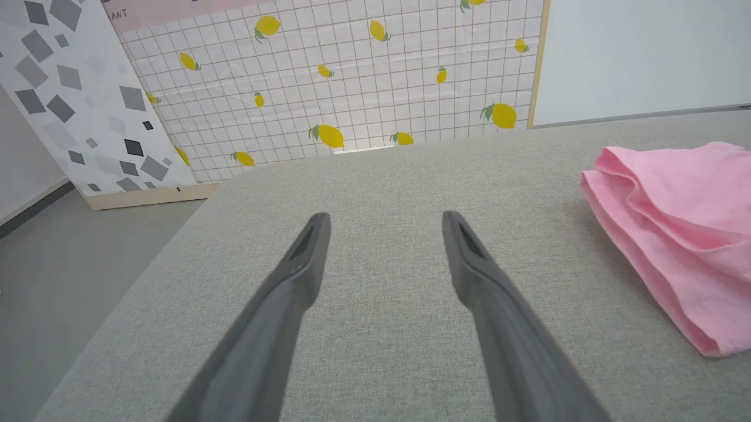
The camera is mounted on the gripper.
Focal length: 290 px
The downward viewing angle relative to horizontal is 40 degrees.
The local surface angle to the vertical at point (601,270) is 90 degrees.
